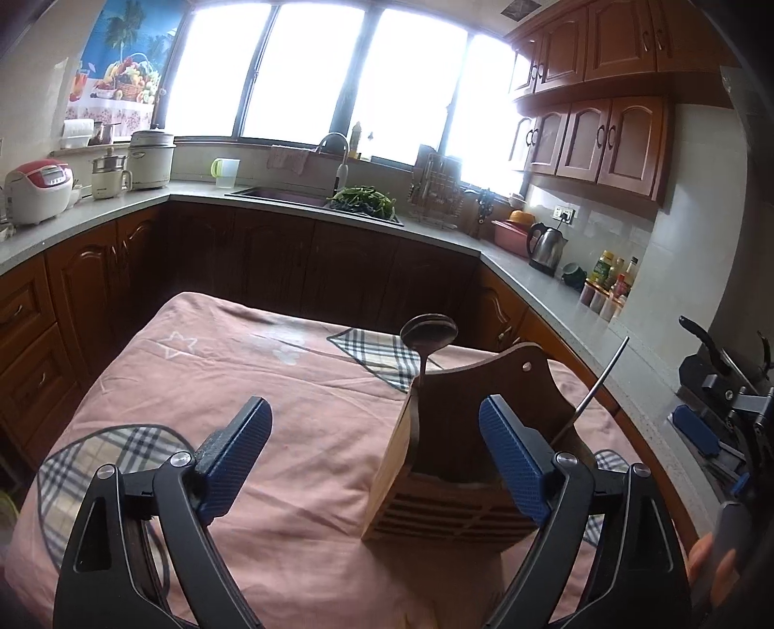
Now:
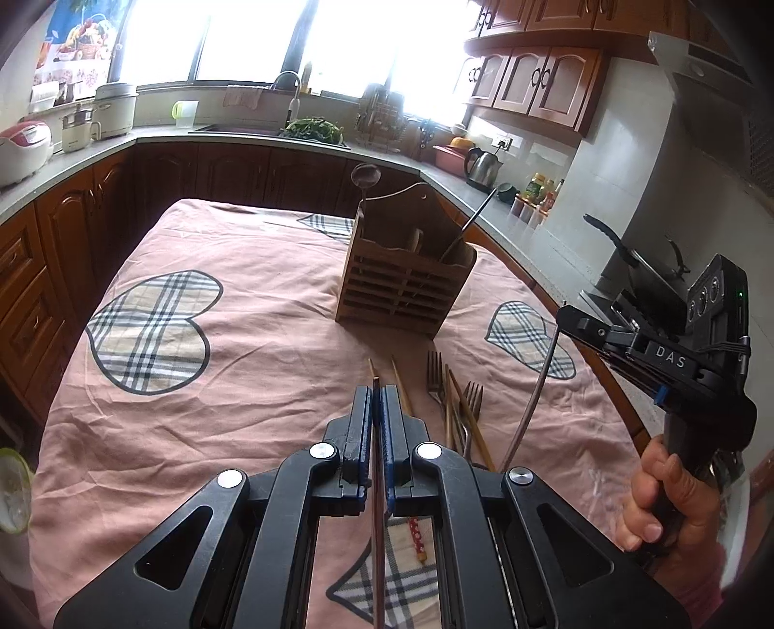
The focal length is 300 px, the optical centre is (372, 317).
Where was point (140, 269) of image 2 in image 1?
[102, 407]
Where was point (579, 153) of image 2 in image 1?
[656, 227]
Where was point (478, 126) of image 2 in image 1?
[536, 196]
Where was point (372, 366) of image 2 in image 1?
[405, 620]
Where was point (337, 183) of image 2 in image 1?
[388, 265]
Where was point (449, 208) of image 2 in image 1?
[514, 302]
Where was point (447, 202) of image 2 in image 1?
[512, 292]
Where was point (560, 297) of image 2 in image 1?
[649, 430]
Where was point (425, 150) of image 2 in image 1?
[484, 225]
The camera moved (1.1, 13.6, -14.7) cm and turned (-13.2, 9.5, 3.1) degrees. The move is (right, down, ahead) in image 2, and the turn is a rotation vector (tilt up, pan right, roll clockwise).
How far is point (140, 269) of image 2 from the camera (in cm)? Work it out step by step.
Match in image 1: (102, 407)
Lens distortion: too large to triangulate
Depth ≈ 32.9 cm
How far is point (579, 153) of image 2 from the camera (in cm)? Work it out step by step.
Match in image 1: (656, 227)
Lens distortion: too large to triangulate
Depth ≈ 78.2 cm
